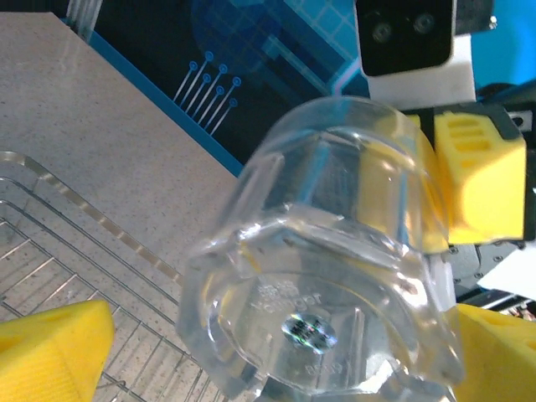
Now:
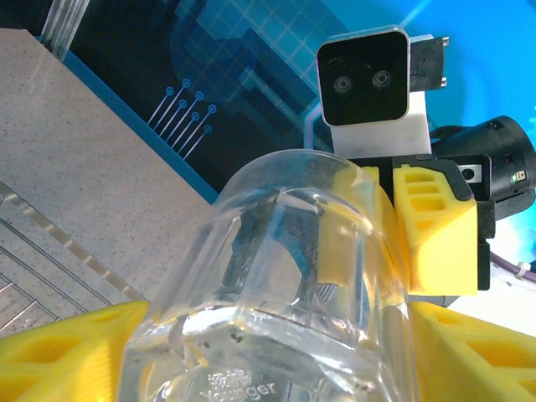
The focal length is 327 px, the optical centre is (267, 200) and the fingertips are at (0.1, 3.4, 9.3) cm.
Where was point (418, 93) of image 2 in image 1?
[463, 38]
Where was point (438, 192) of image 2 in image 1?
[483, 134]
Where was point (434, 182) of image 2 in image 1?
[479, 126]
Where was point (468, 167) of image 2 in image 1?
[517, 114]
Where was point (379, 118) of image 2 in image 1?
[421, 65]
